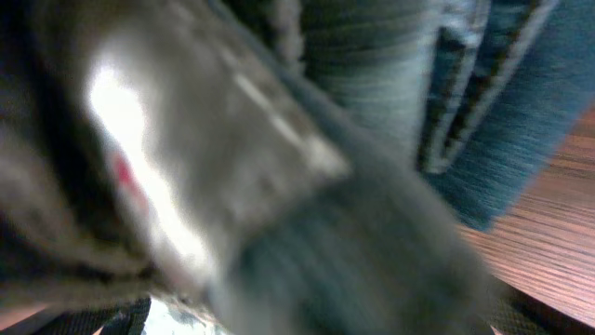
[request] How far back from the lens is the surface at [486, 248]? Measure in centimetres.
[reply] In camera coordinates, the surface at [486, 248] has a depth of 10.5 cm.
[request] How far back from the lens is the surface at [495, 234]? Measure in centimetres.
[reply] In camera coordinates, the surface at [495, 234] has a depth of 10.2 cm.
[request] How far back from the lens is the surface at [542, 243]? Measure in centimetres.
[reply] In camera coordinates, the surface at [542, 243] has a depth of 9.7 cm.
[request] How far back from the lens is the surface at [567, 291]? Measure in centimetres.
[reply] In camera coordinates, the surface at [567, 291] has a depth of 9.8 cm.
